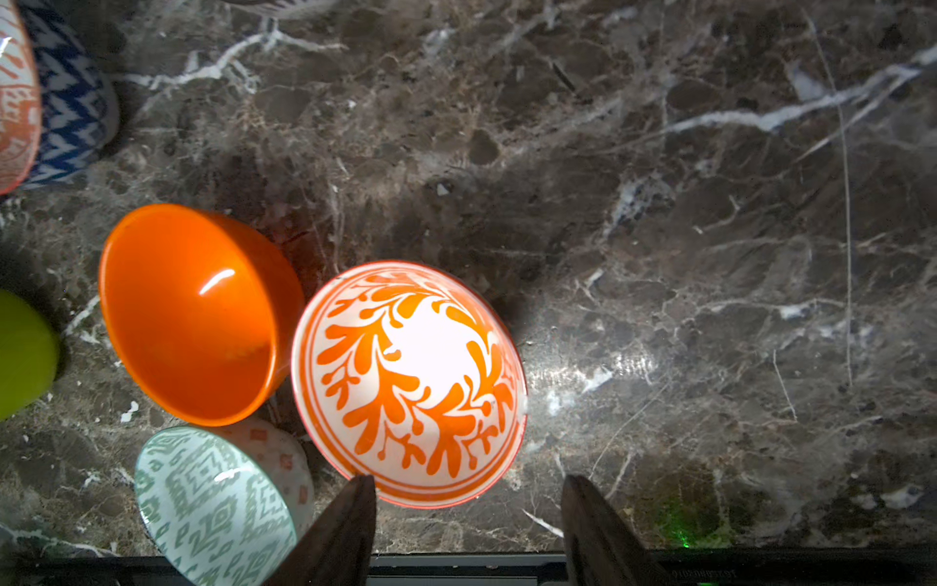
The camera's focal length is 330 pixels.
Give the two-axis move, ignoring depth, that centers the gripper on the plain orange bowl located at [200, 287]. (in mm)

170 mm left and 1 mm up.

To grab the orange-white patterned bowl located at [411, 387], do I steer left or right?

Left.

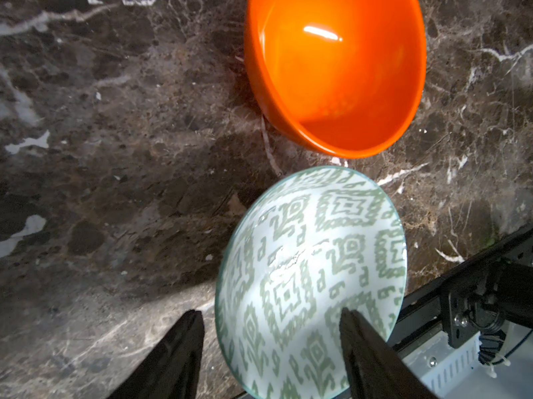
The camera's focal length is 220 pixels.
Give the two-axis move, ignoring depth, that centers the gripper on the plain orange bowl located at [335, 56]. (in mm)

46 mm right and 98 mm up.

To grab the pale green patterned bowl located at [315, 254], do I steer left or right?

Right.

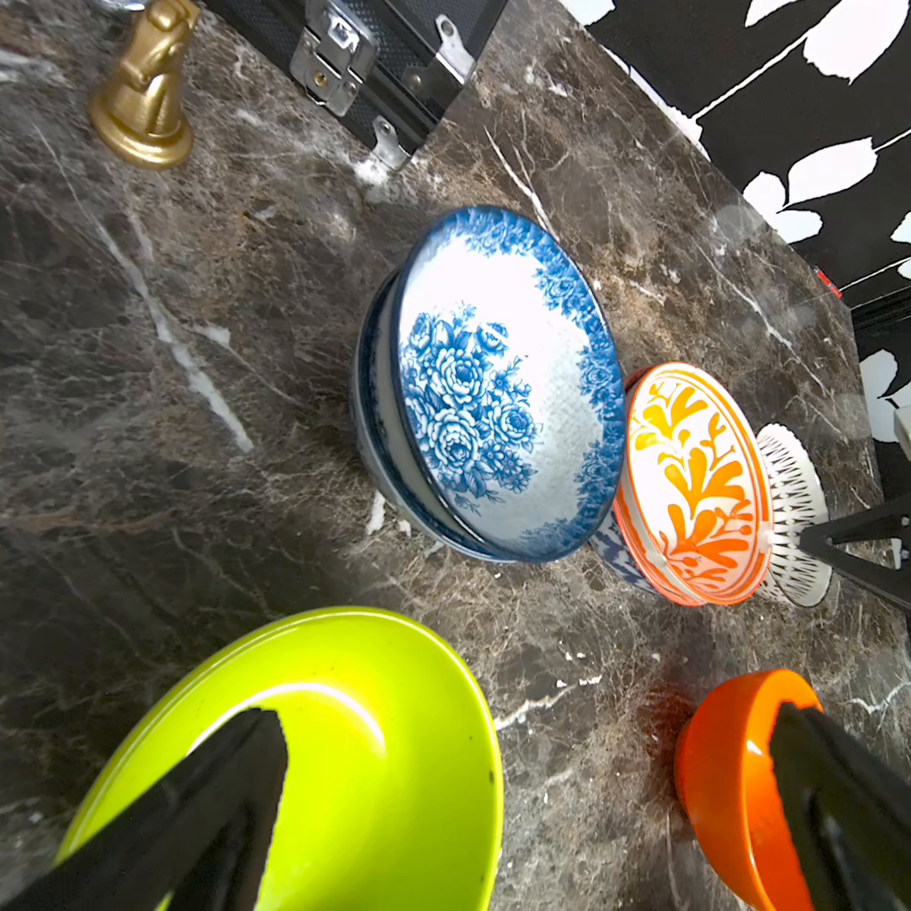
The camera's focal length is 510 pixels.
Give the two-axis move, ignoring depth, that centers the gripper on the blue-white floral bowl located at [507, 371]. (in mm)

9 mm left and 10 mm up.

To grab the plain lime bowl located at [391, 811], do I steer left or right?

Left.

